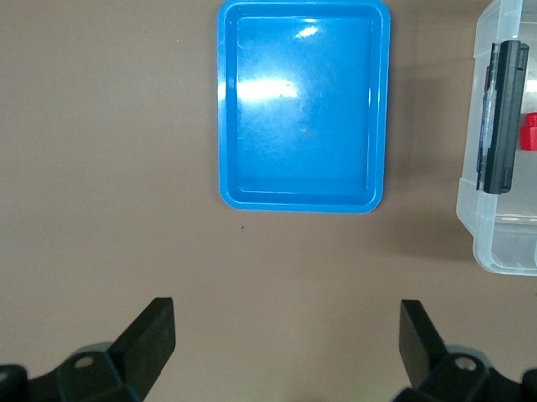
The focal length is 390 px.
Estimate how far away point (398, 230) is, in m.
0.644
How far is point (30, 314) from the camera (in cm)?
70.0
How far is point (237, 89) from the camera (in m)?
0.622
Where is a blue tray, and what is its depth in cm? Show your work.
Pixel: (304, 59)
Opposite edges: (218, 100), (387, 105)
Apparent span = √((387 − 218)² + (105 − 100)²) = 169 px
True span ≈ 26.3 cm
Distance from the camera = focal length × true span ÷ apparent span = 390 × 26.3 ÷ 169 = 60.7 cm
